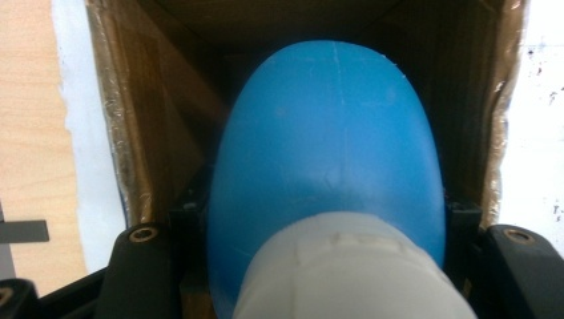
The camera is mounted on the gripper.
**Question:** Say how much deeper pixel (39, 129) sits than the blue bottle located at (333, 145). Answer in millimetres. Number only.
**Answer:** 183

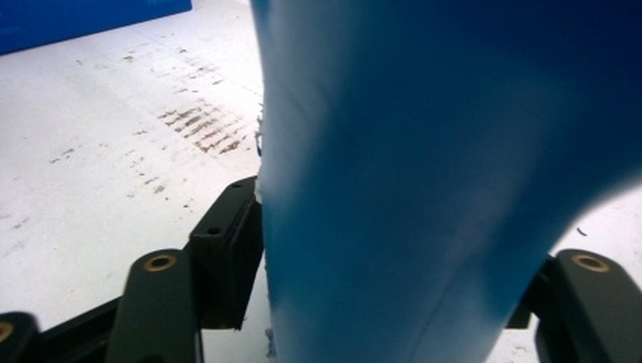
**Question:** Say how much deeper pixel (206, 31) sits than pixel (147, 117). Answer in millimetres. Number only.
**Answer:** 131

